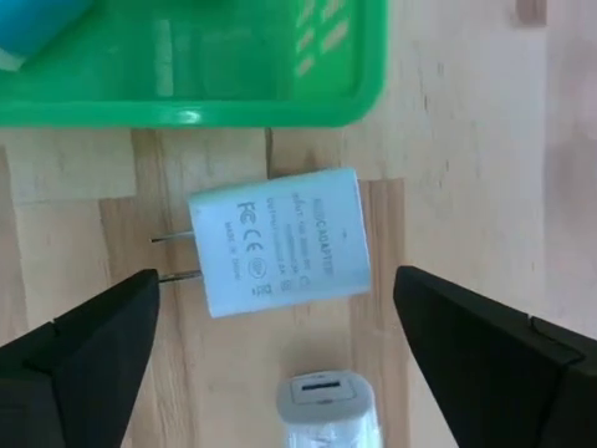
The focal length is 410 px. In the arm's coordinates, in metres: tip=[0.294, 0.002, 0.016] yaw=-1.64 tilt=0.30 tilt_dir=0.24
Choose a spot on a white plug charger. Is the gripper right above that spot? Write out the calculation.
White plug charger: pixel (281, 243)
Going straight down, the gripper lands at: (287, 289)
Offset right in the picture ≈ -0.002 m
Offset up in the picture ≈ 0.012 m
Picture right, in the arm's axes = (cos(yaw), sin(yaw)) = (cos(-1.64), sin(-1.64)) = (-0.069, -0.998)
Picture up, in the arm's axes = (-sin(yaw), cos(yaw)) = (0.998, -0.069)
Move = offset right × picture right + offset up × picture up = -0.002 × (-0.069, -0.998) + 0.012 × (0.998, -0.069) = (0.012, 0.001) m
Goal = tip + move = (0.294, 0.002) + (0.012, 0.001) = (0.306, 0.003) m
Length of the move = √(0.012² + 0.001²) = 0.012 m
Lined up (within 0.02 m)? 0.012 < 0.02, so yes
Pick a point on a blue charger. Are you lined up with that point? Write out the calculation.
Blue charger: pixel (1, 30)
Going straight down, the gripper lands at: (287, 289)
Offset right in the picture ≈ -0.076 m
Offset up in the picture ≈ 0.069 m
Picture right, in the arm's axes = (cos(yaw), sin(yaw)) = (cos(-1.64), sin(-1.64)) = (-0.069, -0.998)
Picture up, in the arm's axes = (-sin(yaw), cos(yaw)) = (0.998, -0.069)
Move = offset right × picture right + offset up × picture up = -0.076 × (-0.069, -0.998) + 0.069 × (0.998, -0.069) = (0.074, 0.071) m
Goal = tip + move = (0.294, 0.002) + (0.074, 0.071) = (0.368, 0.073) m
Length of the move = √(0.074² + 0.071²) = 0.103 m
Lined up (within 0.02 m)? 0.103 ≥ 0.02, so no
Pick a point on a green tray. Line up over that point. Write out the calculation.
Green tray: pixel (225, 115)
Going straight down, the gripper lands at: (287, 289)
Offset right in the picture ≈ -0.012 m
Offset up in the picture ≈ 0.040 m
Picture right, in the arm's axes = (cos(yaw), sin(yaw)) = (cos(-1.64), sin(-1.64)) = (-0.069, -0.998)
Picture up, in the arm's axes = (-sin(yaw), cos(yaw)) = (0.998, -0.069)
Move = offset right × picture right + offset up × picture up = -0.012 × (-0.069, -0.998) + 0.040 × (0.998, -0.069) = (0.041, 0.009) m
Goal = tip + move = (0.294, 0.002) + (0.041, 0.009) = (0.335, 0.011) m
Length of the move = √(0.041² + 0.009²) = 0.042 m
Lined up to begin with (within 0.02 m)? 0.042 ≥ 0.02, so no
